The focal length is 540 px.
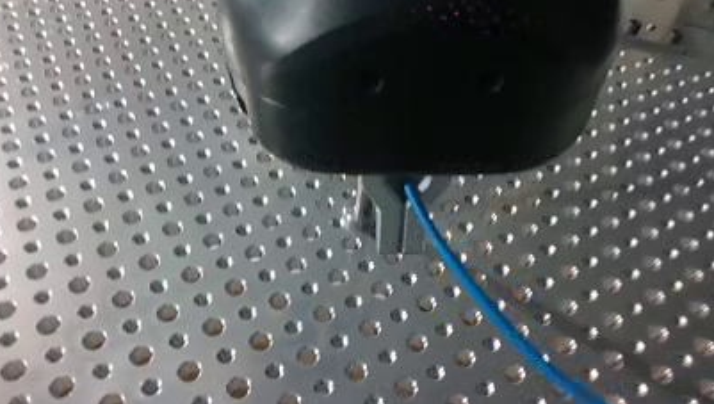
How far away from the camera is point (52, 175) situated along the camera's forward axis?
0.883 ft

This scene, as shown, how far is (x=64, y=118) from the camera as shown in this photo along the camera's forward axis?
0.297m

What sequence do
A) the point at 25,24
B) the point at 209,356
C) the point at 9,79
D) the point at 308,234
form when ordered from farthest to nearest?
1. the point at 25,24
2. the point at 9,79
3. the point at 308,234
4. the point at 209,356

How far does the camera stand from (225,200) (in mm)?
264

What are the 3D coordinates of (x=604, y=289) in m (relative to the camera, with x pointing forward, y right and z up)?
(0.248, 0.114, -0.040)

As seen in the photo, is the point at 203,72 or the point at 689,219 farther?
the point at 203,72

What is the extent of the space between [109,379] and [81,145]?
5.28 inches

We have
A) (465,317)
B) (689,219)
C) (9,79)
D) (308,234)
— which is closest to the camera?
(465,317)

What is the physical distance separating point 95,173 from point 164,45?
0.374 feet

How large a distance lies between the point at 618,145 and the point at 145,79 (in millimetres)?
279

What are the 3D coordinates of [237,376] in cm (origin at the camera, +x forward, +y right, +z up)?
(20.6, -4.5, -6.7)

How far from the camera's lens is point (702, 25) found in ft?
1.387

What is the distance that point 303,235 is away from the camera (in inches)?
10.02

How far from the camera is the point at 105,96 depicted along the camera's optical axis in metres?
0.307

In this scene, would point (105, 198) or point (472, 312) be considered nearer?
point (472, 312)

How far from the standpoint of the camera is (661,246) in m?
0.268

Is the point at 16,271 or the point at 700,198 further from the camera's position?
the point at 700,198

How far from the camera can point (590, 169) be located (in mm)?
301

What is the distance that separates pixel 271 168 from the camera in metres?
0.281

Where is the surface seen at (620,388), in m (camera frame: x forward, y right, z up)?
(0.215, 0.105, -0.075)

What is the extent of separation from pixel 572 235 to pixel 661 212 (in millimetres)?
56

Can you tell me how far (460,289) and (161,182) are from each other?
153 mm

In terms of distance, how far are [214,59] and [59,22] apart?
10.8 centimetres
